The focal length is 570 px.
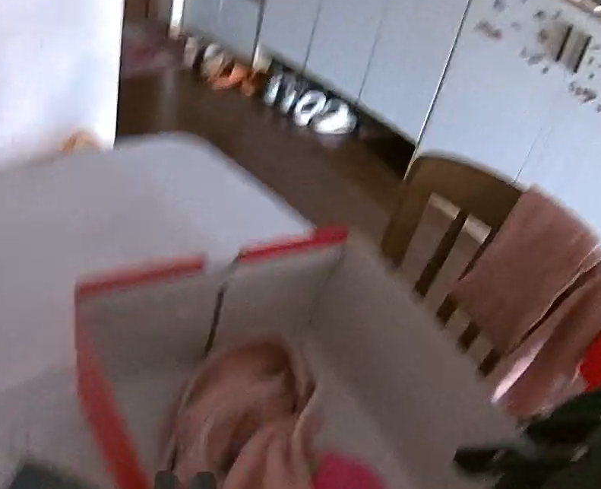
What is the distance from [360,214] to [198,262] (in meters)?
1.752

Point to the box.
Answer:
(112, 391)

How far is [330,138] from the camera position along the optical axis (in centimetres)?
247.8

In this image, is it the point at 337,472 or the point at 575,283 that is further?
the point at 575,283

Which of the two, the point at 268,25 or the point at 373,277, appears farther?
the point at 268,25

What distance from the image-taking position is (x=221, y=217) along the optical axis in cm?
57.7

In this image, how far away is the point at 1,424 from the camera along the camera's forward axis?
13.31 inches

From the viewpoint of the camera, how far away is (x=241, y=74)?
2697mm

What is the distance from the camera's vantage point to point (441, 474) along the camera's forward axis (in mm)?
366

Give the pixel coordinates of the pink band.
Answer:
(251, 420)

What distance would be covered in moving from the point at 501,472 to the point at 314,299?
7.77 inches

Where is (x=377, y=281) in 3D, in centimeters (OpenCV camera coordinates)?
(5.6, 2.5, 40.6)

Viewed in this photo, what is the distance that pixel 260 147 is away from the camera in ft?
7.511

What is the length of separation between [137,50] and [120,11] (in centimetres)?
166.4

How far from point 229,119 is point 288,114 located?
298 millimetres

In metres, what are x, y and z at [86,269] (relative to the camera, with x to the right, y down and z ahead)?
(-0.186, 0.019, 0.474)

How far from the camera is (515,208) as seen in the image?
74.6 centimetres

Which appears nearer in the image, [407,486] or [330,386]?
[407,486]

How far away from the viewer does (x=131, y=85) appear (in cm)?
249.9
